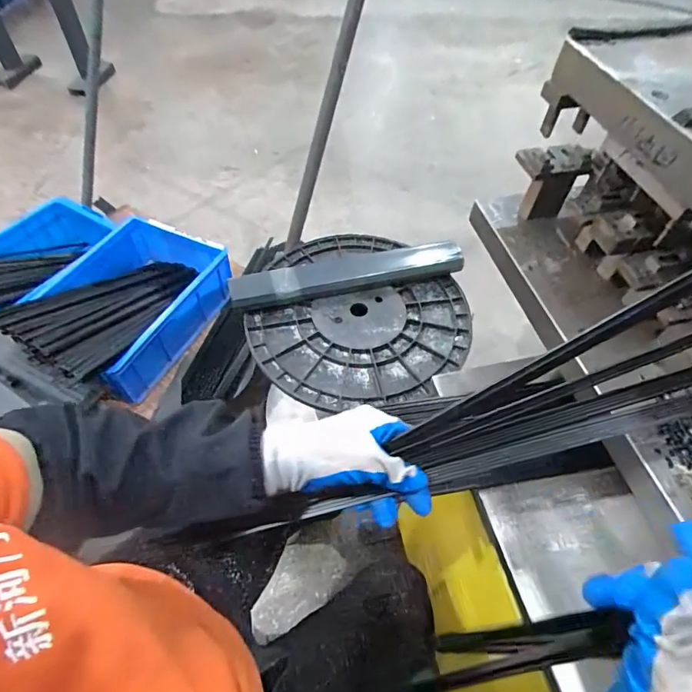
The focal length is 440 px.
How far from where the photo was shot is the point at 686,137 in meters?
0.40

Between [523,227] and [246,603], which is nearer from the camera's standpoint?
[246,603]

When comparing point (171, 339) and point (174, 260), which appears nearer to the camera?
point (171, 339)

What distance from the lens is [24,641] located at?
19.1cm

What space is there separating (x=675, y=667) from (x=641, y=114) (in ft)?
1.51

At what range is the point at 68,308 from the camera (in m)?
1.14

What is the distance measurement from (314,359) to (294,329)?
91mm

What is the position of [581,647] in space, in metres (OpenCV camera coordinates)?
(0.160, 0.205, 0.305)

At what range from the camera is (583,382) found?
0.36m

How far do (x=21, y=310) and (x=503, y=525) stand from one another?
3.894 feet

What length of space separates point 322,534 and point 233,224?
4.073 feet

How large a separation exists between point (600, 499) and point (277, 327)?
2.127 ft

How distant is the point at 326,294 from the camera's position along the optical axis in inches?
38.04

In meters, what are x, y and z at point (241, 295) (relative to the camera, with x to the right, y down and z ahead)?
(-0.225, -0.108, 0.935)

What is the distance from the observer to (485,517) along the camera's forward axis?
516 millimetres

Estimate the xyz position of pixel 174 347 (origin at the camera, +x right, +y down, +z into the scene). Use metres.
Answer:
(-0.468, 0.005, 1.189)

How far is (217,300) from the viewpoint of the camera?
1331 mm

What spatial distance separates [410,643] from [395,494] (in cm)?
26.7

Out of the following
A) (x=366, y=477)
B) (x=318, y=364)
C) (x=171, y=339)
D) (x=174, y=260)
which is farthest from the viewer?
(x=174, y=260)

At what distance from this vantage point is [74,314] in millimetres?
1116

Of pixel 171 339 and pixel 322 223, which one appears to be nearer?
pixel 171 339

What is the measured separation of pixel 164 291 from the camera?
124.2 cm

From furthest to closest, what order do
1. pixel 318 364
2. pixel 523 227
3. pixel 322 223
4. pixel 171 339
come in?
pixel 322 223
pixel 171 339
pixel 318 364
pixel 523 227
